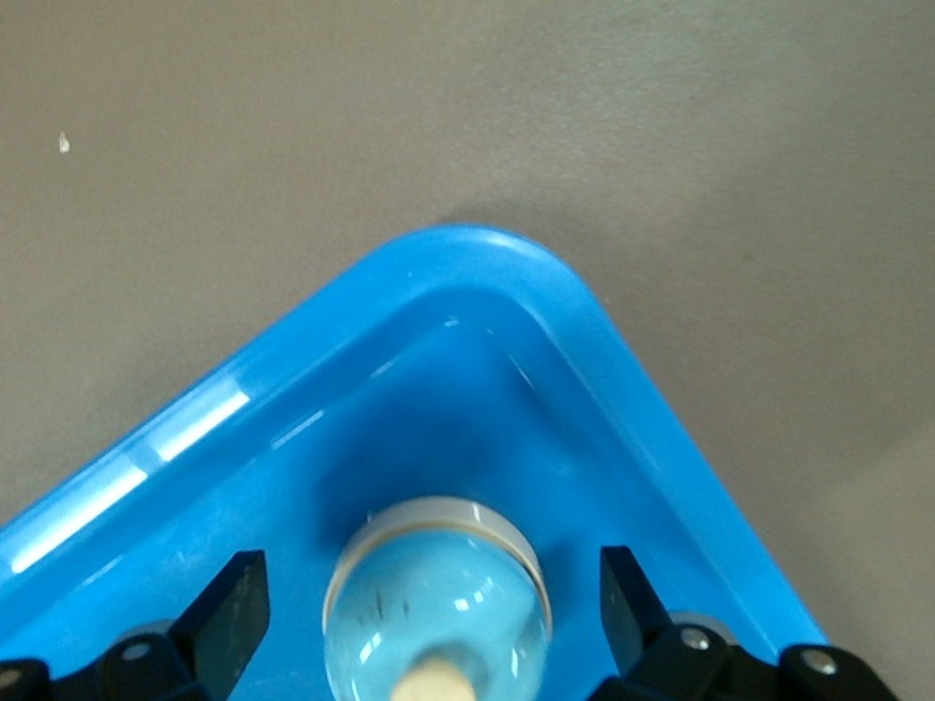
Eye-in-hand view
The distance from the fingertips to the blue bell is three centimetres.
